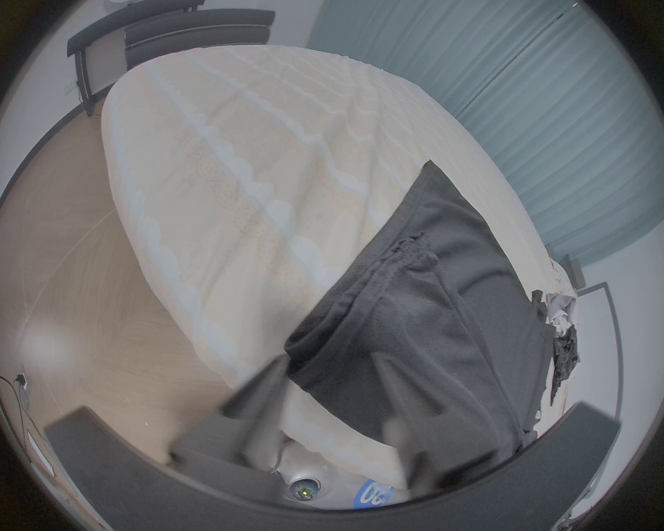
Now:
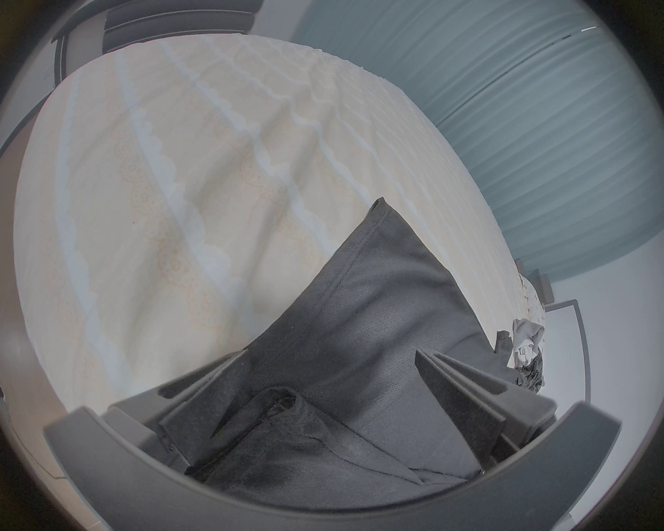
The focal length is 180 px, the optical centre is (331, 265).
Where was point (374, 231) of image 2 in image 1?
[428, 180]
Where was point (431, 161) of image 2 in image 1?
[457, 145]
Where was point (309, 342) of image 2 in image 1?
[406, 229]
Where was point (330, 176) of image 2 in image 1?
[393, 146]
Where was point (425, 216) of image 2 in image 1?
[458, 181]
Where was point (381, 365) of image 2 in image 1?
[450, 260]
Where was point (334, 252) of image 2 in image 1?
[407, 187]
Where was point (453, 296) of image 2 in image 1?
[489, 238]
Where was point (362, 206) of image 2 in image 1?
[416, 166]
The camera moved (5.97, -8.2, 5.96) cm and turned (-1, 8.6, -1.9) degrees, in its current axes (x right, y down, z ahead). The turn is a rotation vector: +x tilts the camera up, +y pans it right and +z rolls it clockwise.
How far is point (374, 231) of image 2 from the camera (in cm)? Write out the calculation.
In image 1: (428, 180)
Lens distortion: too large to triangulate
Depth ≈ 16.4 cm
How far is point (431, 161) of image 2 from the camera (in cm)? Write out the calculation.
In image 1: (457, 145)
Lens distortion: too large to triangulate
Depth ≈ 38.8 cm
